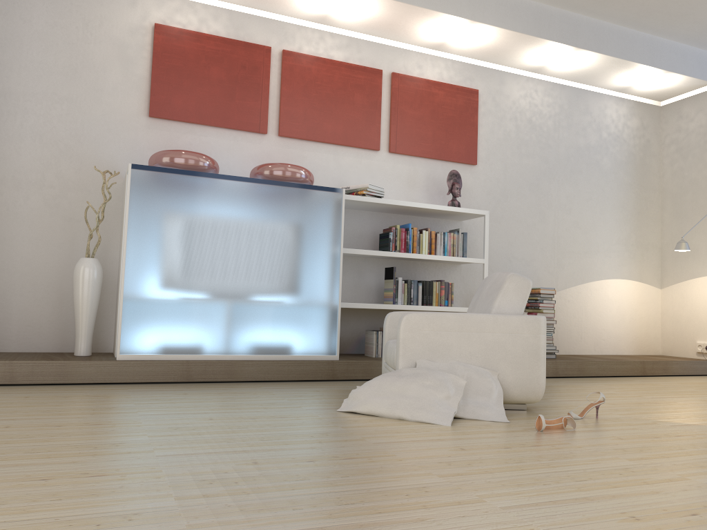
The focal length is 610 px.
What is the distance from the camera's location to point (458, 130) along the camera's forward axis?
6.25m

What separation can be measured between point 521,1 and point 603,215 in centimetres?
261

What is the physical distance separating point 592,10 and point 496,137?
4.90 feet

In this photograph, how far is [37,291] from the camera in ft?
15.4

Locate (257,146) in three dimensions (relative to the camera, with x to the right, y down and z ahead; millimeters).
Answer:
(-850, -1053, 5443)

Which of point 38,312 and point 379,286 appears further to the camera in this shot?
point 379,286

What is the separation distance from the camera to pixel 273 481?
203 centimetres

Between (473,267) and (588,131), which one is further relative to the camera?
(588,131)

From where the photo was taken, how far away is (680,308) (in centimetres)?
706

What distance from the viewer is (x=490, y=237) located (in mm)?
6383

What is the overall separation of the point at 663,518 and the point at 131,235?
3686mm

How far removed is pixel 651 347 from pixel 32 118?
6.81m

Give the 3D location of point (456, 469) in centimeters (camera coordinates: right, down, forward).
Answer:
(38, 76, 226)

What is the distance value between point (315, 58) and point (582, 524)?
4.86m

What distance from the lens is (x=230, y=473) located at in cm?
211

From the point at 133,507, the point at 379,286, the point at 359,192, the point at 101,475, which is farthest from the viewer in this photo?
the point at 379,286

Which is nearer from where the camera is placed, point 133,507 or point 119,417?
point 133,507

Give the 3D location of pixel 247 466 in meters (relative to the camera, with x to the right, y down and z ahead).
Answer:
(-0.38, 0.72, 2.20)

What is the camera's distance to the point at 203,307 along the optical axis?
14.8ft

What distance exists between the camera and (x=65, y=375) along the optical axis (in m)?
4.11

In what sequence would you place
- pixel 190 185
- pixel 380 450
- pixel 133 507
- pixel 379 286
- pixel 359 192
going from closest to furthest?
pixel 133 507 → pixel 380 450 → pixel 190 185 → pixel 359 192 → pixel 379 286

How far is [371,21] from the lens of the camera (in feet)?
18.6

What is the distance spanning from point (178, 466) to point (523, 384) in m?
2.17
